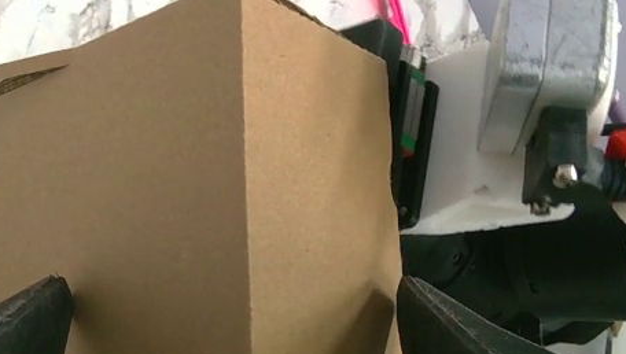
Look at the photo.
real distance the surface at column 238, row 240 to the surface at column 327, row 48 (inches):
2.2
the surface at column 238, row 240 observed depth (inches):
4.6
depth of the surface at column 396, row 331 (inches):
6.1
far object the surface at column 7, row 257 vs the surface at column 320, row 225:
surface at column 7, row 257
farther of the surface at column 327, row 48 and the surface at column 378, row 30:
surface at column 378, row 30
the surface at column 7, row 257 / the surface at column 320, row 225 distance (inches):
3.7
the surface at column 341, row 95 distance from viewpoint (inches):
5.9
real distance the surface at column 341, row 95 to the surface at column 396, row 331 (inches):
2.4
